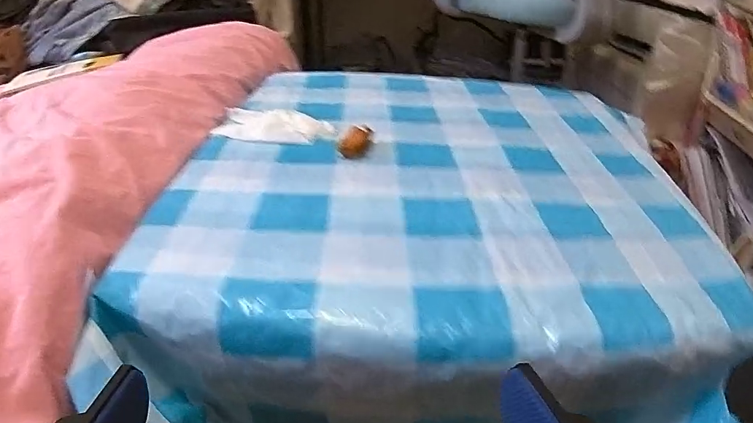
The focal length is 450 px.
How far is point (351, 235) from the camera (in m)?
0.314
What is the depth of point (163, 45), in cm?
70.1
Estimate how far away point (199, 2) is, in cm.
92.7
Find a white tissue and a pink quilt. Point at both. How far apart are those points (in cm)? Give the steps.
White tissue: pixel (294, 127), depth ≈ 45.8 cm
Pink quilt: pixel (26, 189), depth ≈ 31.2 cm
Difference across the image ≈ 22.8 cm
Depth difference = 45.8 − 31.2 = 14.6 cm
Total distance = √(difference across the image² + depth difference²) = √(22.8² + 14.6²) = 27.1 cm
